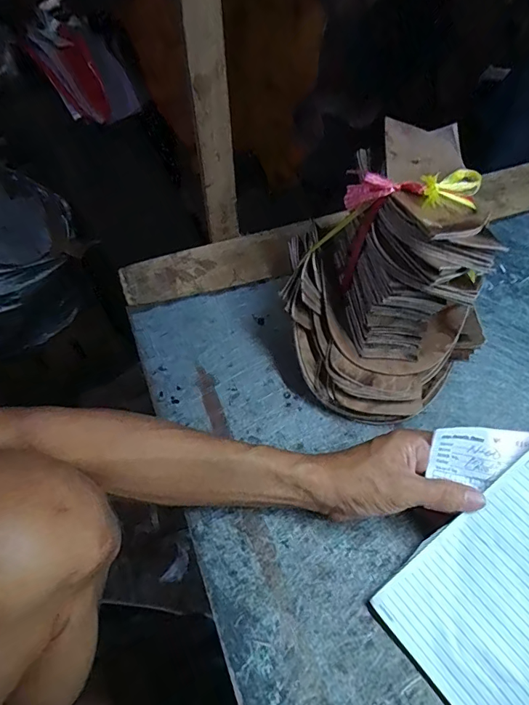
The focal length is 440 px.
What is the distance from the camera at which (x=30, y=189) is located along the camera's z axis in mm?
1111

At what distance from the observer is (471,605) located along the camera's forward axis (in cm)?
31.1

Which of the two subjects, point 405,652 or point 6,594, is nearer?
point 6,594

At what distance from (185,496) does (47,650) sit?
0.129 meters

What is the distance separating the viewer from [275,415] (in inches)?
16.66

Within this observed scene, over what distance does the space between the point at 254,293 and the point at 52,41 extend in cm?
97.2

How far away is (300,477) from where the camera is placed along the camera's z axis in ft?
1.102

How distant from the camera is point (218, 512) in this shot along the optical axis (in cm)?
36.8

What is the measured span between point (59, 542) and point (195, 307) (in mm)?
289

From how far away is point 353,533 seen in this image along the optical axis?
1.196 ft

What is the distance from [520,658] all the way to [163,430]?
29.1 centimetres

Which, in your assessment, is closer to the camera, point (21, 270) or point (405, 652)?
point (405, 652)

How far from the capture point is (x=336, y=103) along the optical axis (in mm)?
1352

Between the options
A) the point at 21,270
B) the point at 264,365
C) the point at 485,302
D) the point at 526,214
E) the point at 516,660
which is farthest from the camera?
the point at 21,270

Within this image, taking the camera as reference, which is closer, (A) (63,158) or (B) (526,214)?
(B) (526,214)

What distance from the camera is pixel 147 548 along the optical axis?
1176 mm

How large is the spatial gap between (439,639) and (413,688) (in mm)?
37

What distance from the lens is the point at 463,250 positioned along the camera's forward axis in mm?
321

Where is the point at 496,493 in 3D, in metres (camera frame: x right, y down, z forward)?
(0.172, 0.105, 0.323)

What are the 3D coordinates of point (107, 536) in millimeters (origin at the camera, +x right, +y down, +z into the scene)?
(-105, 123, 293)

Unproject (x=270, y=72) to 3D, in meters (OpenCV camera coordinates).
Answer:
(0.017, -0.788, 1.228)

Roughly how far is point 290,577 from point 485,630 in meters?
0.140

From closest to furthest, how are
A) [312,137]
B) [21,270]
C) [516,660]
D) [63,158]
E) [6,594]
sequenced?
1. [6,594]
2. [516,660]
3. [21,270]
4. [63,158]
5. [312,137]
